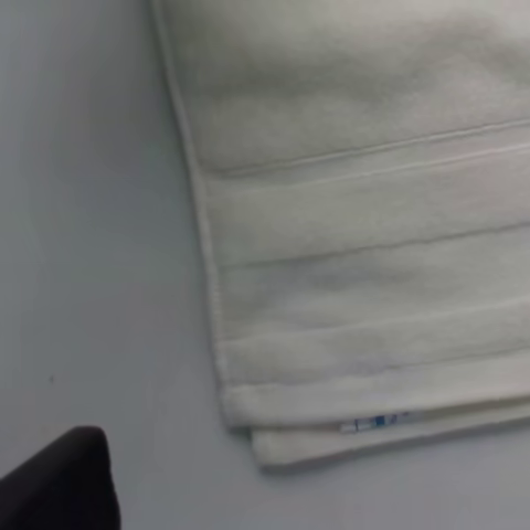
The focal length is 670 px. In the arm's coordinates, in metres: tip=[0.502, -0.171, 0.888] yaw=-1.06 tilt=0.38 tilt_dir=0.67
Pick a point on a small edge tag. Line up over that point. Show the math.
Small edge tag: at (375, 420)
Spot straight below the gripper: (372, 334)
Error right in the image ≈ 0.001 m
Error up in the image ≈ -0.033 m
Image right, in the arm's axes = (cos(yaw), sin(yaw)) = (cos(-1.06), sin(-1.06)) = (0.489, -0.872)
Image up, in the arm's axes = (-sin(yaw), cos(yaw)) = (0.872, 0.489)
Move = error right × image right + error up × image up = 0.001 × (0.489, -0.872) + (-0.033) × (0.872, 0.489) = (-0.028, -0.017) m
Target = tip + move = (0.502, -0.171) + (-0.028, -0.017) = (0.474, -0.188) m
Distance to move = √((-0.028)² + (-0.017)²) = 0.033 m
Lined up to begin with (within 0.02 m)? 0.033 ≥ 0.02, so no
